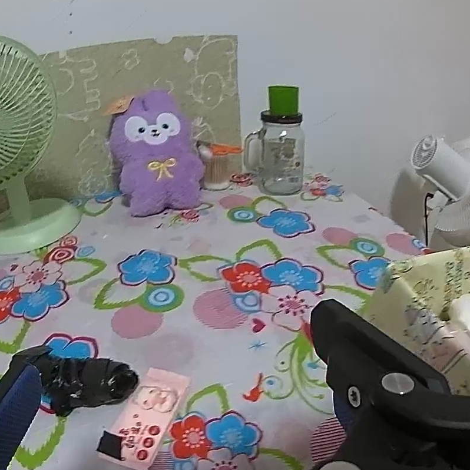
> Imagine looking back at the camera from the far side of the scene. Would the pink packet seen at column 149, row 417 be on your left or right compared to the green cap seen at column 284, row 100?
right
> A slot cut to match the width of the purple plush toy is used for the pink packet seen at column 149, row 417. Is the slot too wide or too narrow for it?
too wide
> Does the purple plush toy fall short of being as far from the camera as the pink packet seen at column 149, row 417?
no
> Would an on-camera flash light the pink packet seen at column 149, row 417 more strongly than the purple plush toy?
yes
> If the picture were flipped upside down, would the pink packet seen at column 149, row 417 be above the purple plush toy?
yes
> From the camera's viewpoint, would 'go right of the purple plush toy' be a good hint for finding the green cap seen at column 284, row 100?
yes
